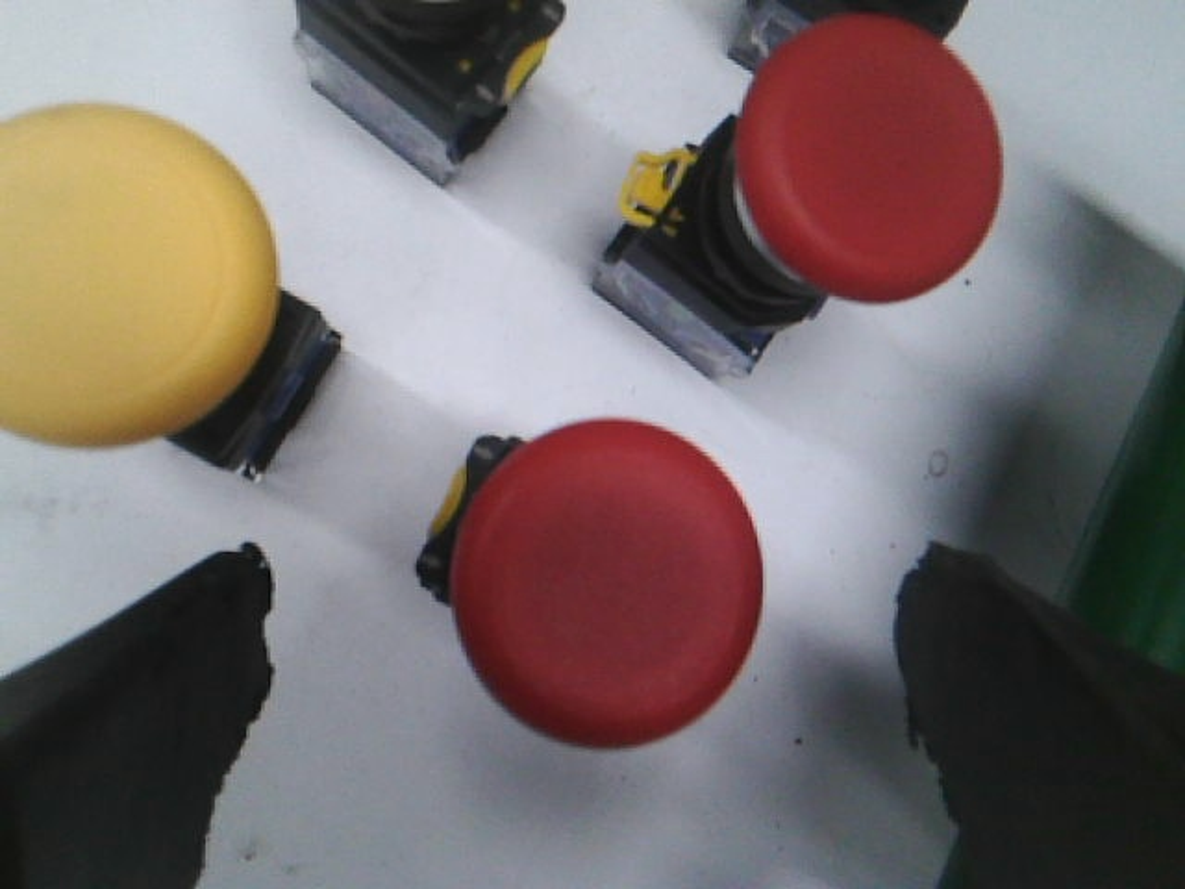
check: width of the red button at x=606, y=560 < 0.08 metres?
yes
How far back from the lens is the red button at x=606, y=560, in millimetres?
107 millimetres
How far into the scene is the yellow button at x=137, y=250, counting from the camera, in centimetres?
10.0 centimetres
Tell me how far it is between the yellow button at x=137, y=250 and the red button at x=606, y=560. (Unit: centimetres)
6.2 centimetres
